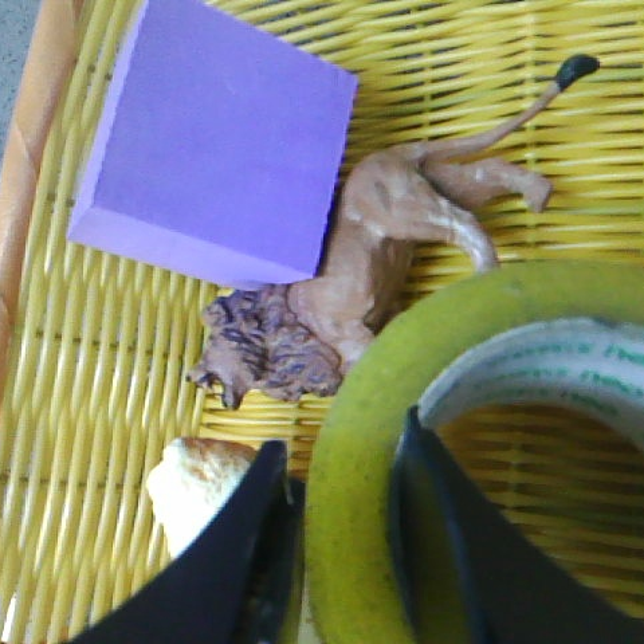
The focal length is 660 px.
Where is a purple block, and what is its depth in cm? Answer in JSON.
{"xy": [215, 141], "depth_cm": 16.5}
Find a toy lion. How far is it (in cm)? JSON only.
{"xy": [356, 269], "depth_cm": 18.8}
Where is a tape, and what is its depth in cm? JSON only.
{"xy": [356, 444], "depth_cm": 10.5}
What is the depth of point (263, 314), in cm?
19.7
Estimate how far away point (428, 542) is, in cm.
8.8
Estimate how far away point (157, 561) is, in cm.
21.8
